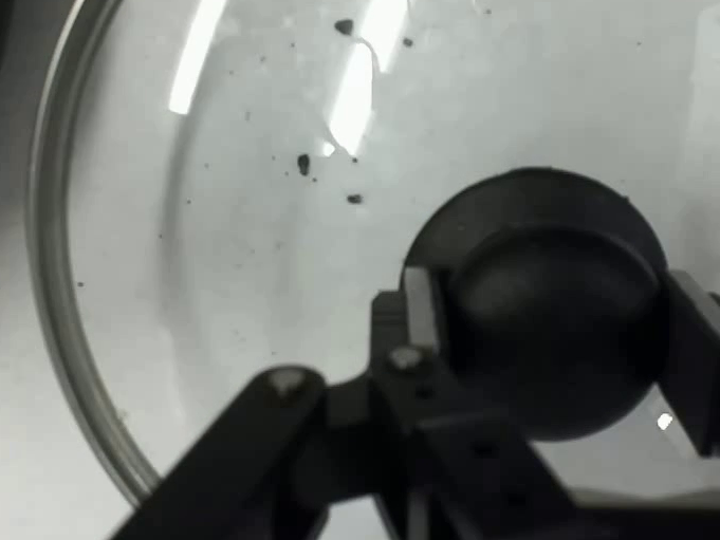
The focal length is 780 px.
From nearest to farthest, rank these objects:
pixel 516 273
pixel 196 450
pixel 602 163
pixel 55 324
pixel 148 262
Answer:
pixel 196 450 < pixel 516 273 < pixel 55 324 < pixel 602 163 < pixel 148 262

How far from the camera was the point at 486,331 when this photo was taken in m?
0.15

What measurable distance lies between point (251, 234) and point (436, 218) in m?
0.11

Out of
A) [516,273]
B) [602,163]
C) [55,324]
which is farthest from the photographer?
[602,163]

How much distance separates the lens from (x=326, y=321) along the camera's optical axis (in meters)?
0.27

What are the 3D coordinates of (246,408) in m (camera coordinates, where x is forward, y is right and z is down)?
(0.114, -0.016, 0.020)

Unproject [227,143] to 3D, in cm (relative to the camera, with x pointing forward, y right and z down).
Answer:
(26.1, -4.4, -4.3)

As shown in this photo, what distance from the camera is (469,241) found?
15.6 cm

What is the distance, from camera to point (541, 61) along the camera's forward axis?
24.1 cm

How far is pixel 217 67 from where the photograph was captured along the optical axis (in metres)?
0.25

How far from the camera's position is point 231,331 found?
0.28 metres

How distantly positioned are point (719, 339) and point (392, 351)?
57 mm

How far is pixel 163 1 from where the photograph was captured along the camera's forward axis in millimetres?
251

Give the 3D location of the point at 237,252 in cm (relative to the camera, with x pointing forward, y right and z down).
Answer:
(27.0, -4.2, -0.6)

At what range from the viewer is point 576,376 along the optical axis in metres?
0.15

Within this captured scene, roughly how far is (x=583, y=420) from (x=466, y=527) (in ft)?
0.23

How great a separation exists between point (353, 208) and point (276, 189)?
27mm

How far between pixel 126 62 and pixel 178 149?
0.107 feet

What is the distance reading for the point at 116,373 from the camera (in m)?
0.29

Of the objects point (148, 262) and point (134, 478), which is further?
point (148, 262)

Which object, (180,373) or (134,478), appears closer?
(134,478)

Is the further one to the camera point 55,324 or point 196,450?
point 55,324

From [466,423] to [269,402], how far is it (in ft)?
0.10
